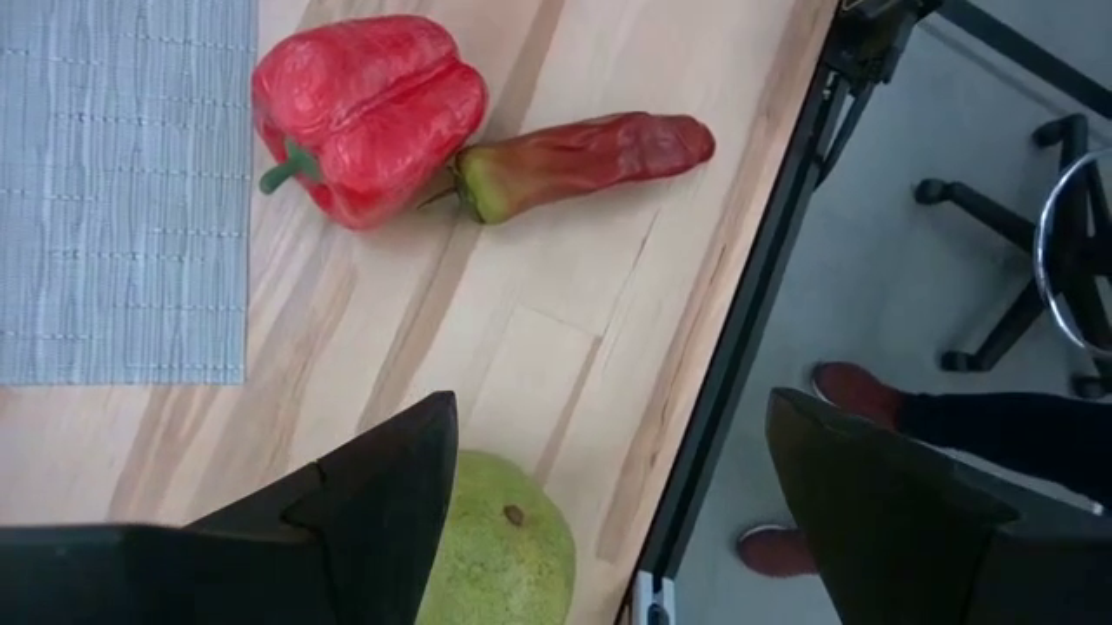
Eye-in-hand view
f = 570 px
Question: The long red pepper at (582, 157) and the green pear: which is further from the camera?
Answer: The long red pepper.

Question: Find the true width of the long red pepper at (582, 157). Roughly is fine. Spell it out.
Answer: Three centimetres.

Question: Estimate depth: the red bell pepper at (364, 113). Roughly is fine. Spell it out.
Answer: Twenty centimetres.

